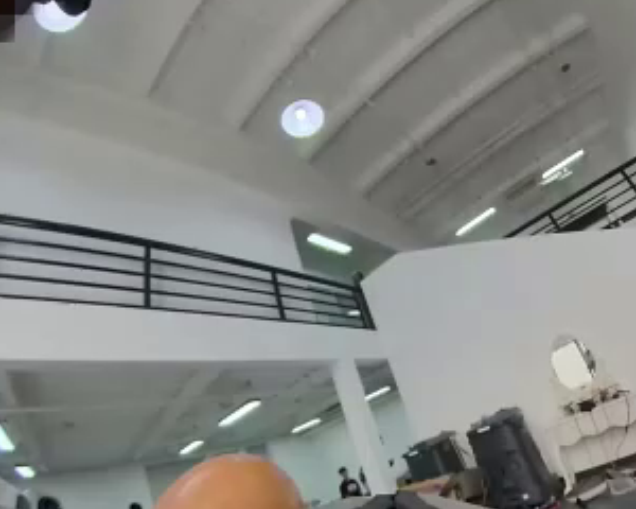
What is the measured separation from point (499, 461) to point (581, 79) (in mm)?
6902

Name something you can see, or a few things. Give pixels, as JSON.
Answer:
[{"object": "roll", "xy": [223, 495]}]

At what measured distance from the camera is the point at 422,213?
7.267 meters

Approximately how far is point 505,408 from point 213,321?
3.019m

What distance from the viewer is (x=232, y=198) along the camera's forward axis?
4.295 meters

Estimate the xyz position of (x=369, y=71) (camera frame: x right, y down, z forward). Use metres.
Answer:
(0.670, -2.778, 4.712)

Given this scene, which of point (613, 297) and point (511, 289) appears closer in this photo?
point (613, 297)

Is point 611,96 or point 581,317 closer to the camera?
point 581,317

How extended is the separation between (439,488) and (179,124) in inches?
210.28

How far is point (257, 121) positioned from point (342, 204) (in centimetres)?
195.1

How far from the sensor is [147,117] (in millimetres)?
4159

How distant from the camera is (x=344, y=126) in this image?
17.679ft

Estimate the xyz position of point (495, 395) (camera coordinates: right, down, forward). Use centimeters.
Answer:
(185.1, 143.8, 279.3)

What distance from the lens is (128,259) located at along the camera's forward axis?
114.06 inches

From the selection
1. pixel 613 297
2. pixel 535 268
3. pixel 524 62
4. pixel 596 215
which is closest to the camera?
pixel 613 297

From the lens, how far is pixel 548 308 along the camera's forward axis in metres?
2.711

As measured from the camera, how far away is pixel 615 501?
1235 millimetres

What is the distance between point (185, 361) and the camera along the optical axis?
2463 millimetres
